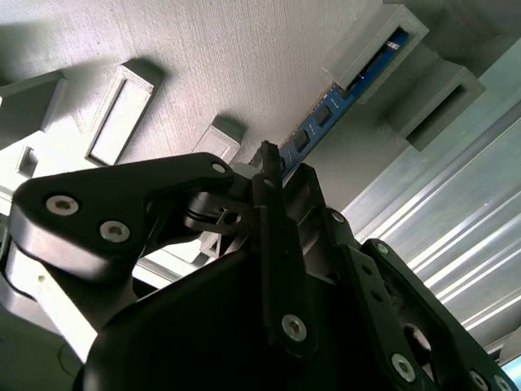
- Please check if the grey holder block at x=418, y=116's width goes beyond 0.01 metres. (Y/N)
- Y.
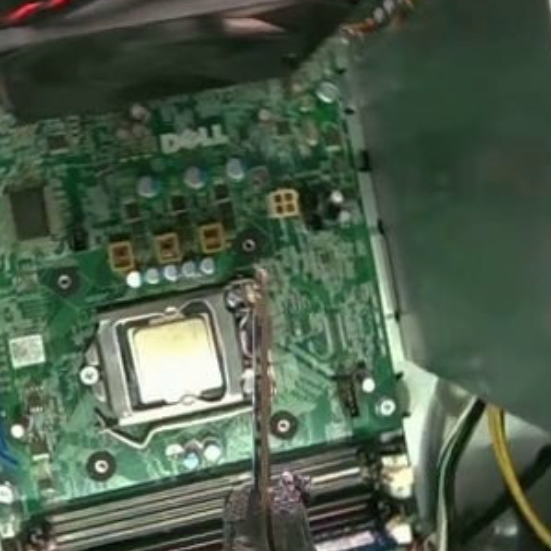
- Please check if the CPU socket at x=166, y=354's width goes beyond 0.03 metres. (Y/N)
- Y.
